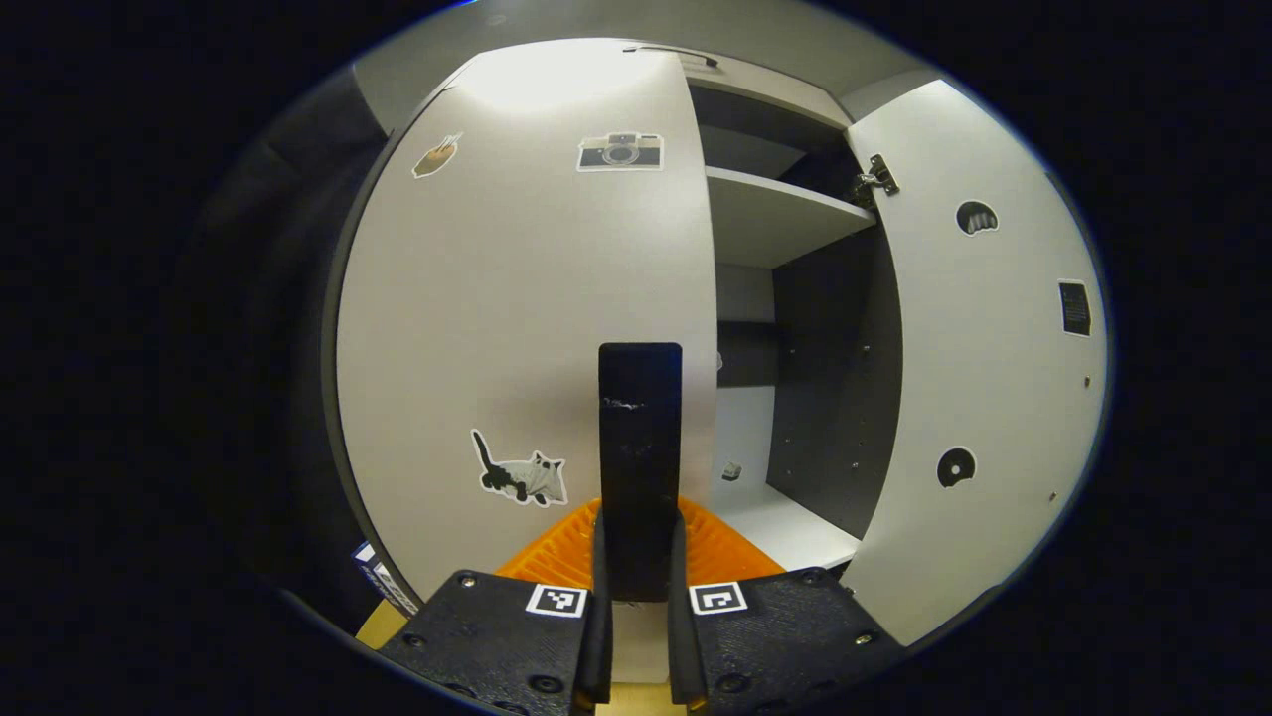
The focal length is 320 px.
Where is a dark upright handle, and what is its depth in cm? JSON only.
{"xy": [640, 447], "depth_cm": 11.2}
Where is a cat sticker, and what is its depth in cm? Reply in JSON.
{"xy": [522, 475], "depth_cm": 16.3}
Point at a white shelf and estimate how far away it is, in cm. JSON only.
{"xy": [780, 214], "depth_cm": 28.9}
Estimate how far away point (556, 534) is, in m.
0.105
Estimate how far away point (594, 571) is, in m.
0.079
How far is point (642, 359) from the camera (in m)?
0.112
